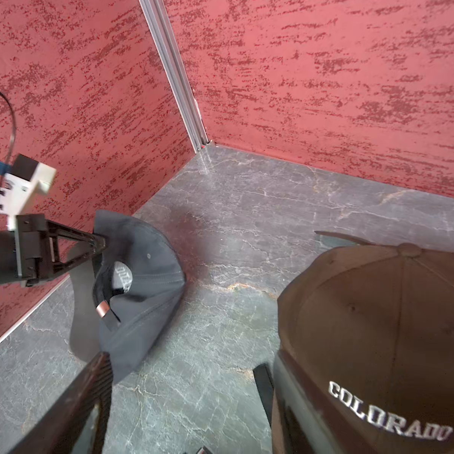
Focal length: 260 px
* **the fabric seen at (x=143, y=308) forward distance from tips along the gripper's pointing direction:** 8 inches
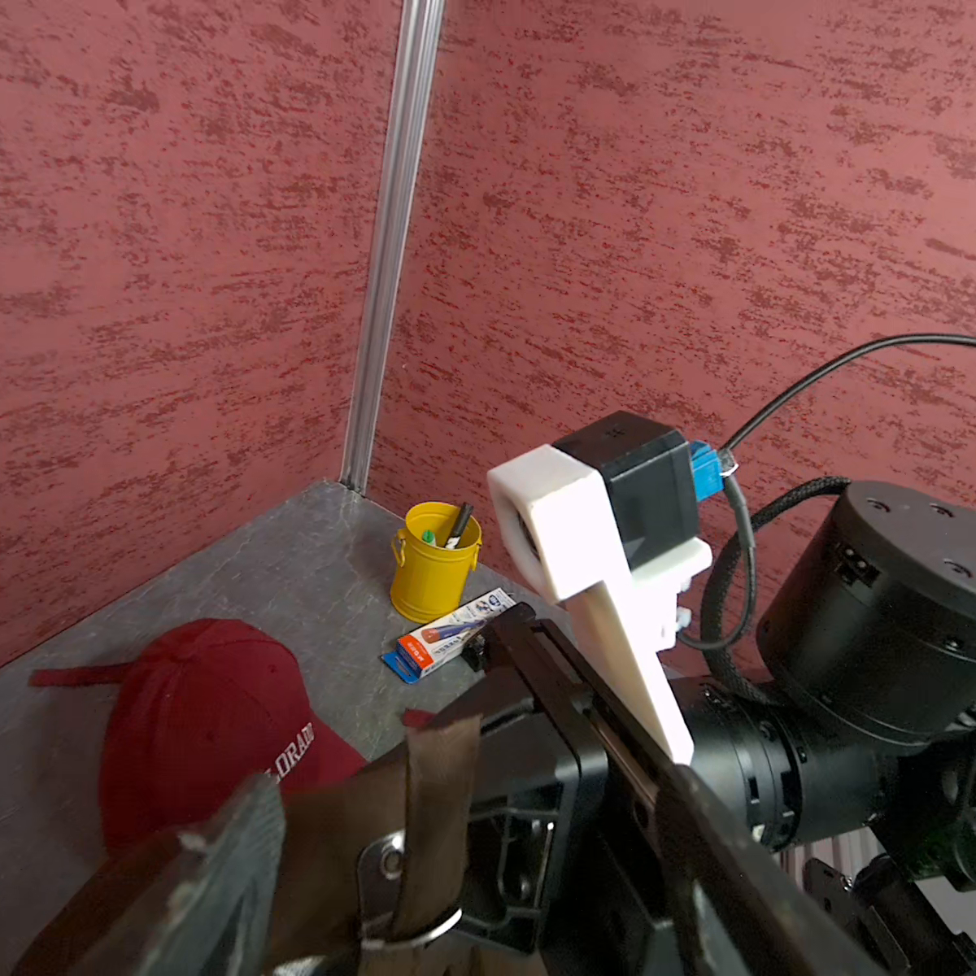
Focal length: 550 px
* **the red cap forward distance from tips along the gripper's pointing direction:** 9 inches
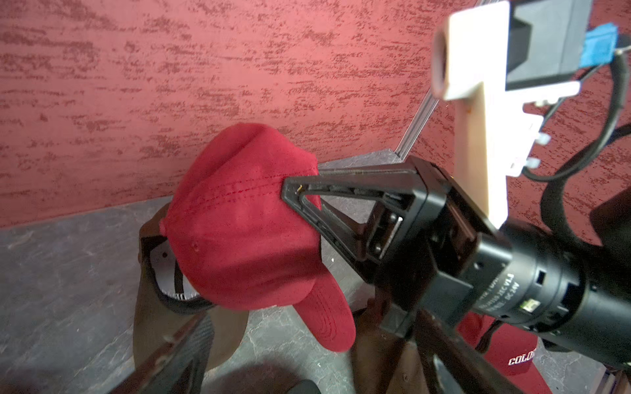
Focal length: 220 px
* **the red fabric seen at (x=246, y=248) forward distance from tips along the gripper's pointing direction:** 2 inches
